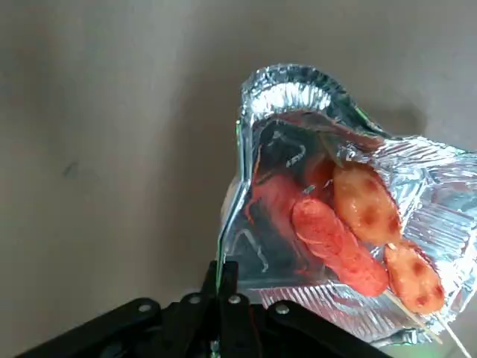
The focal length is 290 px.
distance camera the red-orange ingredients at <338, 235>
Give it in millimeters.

163mm

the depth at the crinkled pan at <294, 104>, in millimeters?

148mm

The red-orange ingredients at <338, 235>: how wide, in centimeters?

2.3cm

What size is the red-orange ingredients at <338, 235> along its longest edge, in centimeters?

7.1cm

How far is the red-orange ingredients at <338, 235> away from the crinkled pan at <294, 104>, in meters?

0.076m

